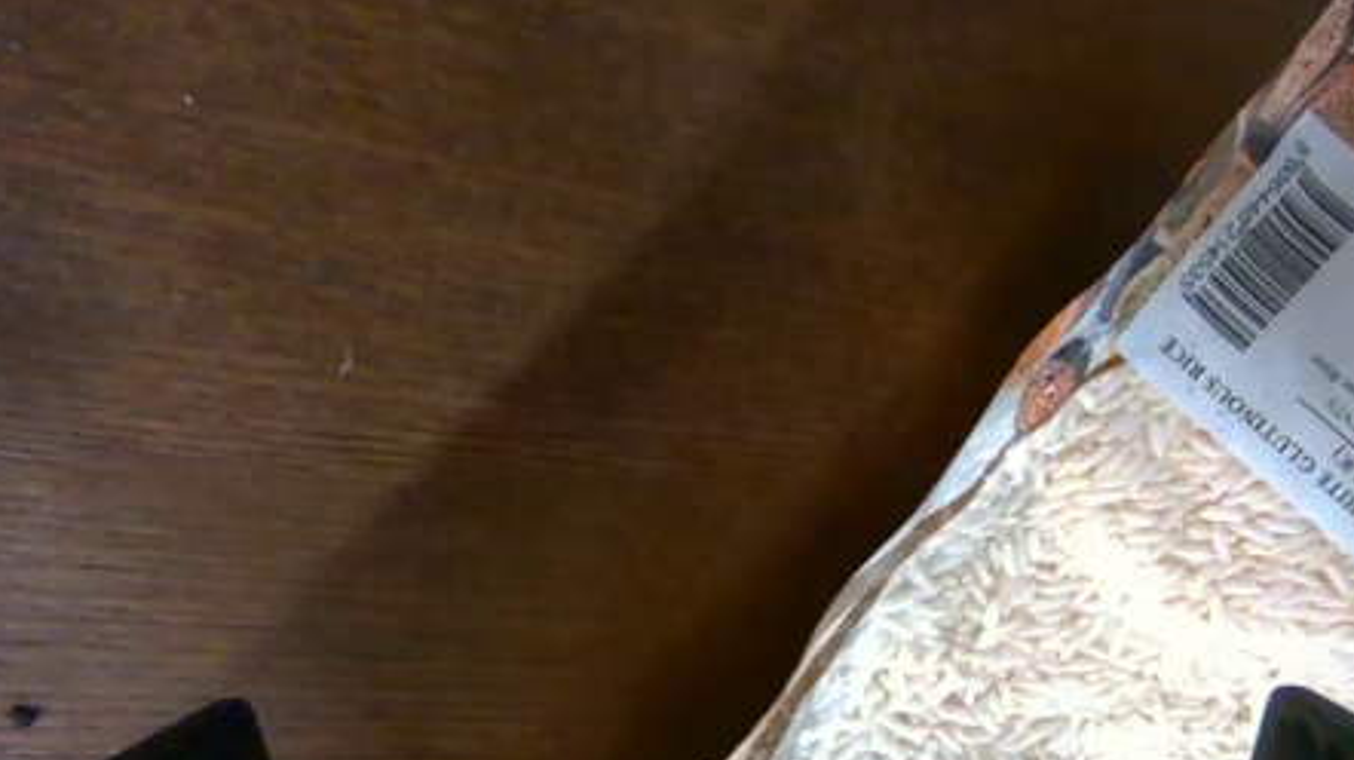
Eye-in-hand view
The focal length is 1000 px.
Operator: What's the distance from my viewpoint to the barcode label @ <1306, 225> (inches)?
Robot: Roughly 5.0 in from the viewpoint.
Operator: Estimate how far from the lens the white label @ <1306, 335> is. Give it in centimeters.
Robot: It's 13.1 cm away.
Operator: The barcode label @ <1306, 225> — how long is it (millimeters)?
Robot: I'd put the barcode label @ <1306, 225> at 22 mm.
